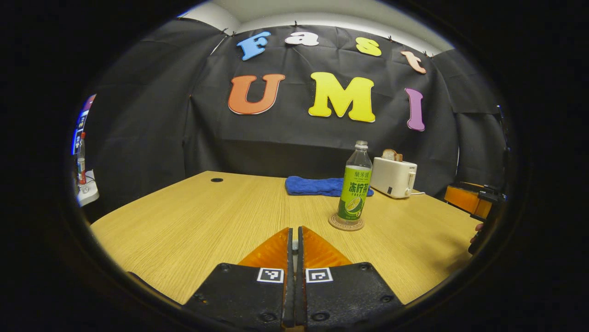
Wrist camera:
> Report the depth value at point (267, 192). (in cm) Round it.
The depth is 47 cm.
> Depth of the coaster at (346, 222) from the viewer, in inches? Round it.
Close to 11 in.
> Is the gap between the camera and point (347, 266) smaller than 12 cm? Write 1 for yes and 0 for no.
1
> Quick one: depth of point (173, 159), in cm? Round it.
60 cm, roughly.
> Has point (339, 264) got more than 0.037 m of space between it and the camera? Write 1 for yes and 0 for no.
1
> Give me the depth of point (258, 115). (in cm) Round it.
Around 65 cm.
